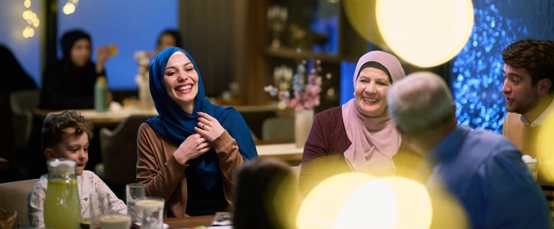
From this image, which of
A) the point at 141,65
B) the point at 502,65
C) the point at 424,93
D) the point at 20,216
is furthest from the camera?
the point at 141,65

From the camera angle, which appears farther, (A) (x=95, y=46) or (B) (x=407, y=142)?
(A) (x=95, y=46)

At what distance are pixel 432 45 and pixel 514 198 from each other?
2615 millimetres

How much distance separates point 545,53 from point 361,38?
3.13 metres

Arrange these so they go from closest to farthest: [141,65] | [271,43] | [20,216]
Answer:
[20,216] → [141,65] → [271,43]

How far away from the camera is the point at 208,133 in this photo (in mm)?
3299

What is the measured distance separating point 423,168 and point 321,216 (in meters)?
0.40

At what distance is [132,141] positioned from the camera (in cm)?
549

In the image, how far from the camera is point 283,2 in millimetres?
7530

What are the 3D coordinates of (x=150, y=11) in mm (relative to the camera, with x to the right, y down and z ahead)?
(-1339, -1088, 8530)

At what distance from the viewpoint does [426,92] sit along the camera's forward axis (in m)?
2.20

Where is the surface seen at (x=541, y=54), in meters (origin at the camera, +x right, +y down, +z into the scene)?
(1.04, -0.23, 3.16)

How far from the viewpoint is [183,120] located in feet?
11.2

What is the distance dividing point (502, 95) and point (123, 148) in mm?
2677

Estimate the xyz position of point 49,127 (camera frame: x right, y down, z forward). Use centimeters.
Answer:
(-81, 5, 288)

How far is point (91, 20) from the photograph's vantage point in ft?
26.8

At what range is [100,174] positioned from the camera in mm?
5770

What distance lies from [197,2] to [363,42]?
9.24 ft

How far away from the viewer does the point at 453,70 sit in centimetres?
443

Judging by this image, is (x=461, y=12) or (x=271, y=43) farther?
(x=271, y=43)

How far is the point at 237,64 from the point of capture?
8.08 metres

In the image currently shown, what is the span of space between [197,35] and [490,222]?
668 cm

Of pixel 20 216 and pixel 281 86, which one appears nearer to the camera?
pixel 20 216
